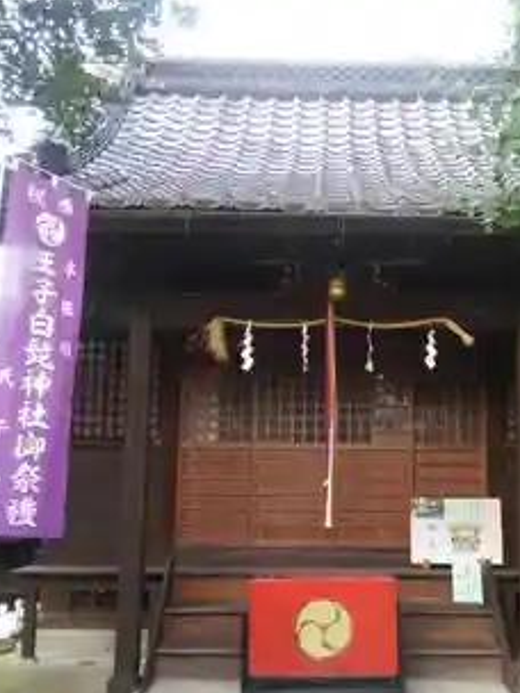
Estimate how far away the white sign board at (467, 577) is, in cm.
825.8
